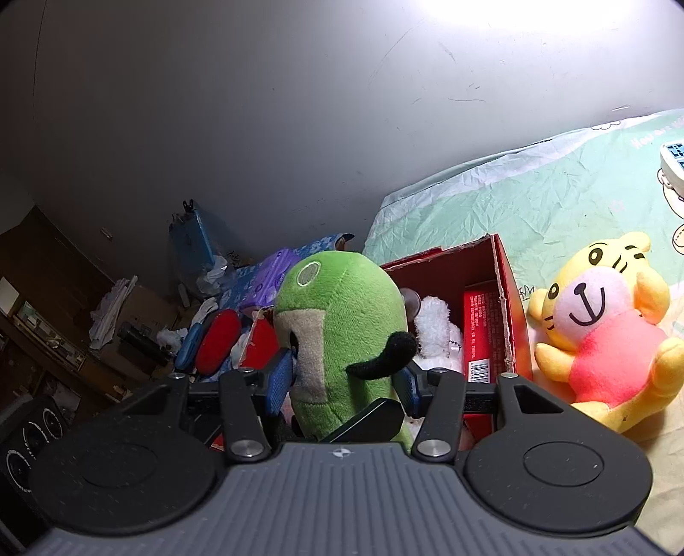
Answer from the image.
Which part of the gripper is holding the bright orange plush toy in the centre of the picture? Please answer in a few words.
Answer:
The held toy is green, not orange; the jaws hold it.
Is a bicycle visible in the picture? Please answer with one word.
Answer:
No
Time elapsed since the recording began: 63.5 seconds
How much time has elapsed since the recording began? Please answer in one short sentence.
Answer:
The time elapsed since the recording began is 63.5 seconds.
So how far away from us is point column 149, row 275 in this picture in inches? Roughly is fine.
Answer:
60
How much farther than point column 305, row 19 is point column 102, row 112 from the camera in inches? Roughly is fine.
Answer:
11
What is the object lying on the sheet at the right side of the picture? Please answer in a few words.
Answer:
A yellow tiger plush toy
